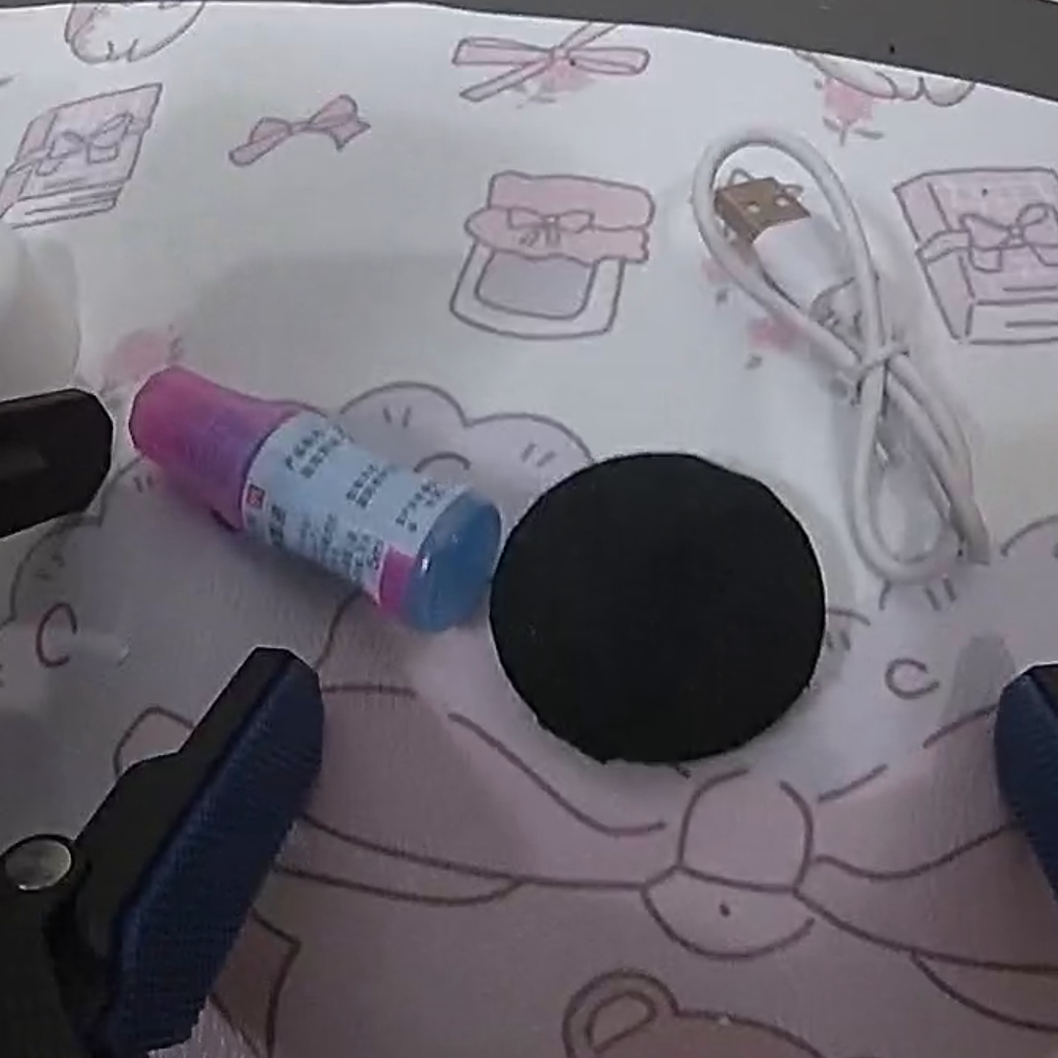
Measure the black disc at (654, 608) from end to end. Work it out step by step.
True span: about 4.1 cm
Opposite edges: (490, 608), (823, 608)
Span in pixels = 823 - 490 = 333 px
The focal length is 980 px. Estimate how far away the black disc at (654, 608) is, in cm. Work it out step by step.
Distance = focal length * true span / span in pixels = 980 * 4.1 / 333 = 12.1 cm
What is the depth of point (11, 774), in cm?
11.0
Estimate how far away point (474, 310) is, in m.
0.15
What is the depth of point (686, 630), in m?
0.12
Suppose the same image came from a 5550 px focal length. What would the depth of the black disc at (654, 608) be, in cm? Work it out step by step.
Distance = focal length * true span / span in pixels = 5550 * 4.1 / 333 = 68.3 cm
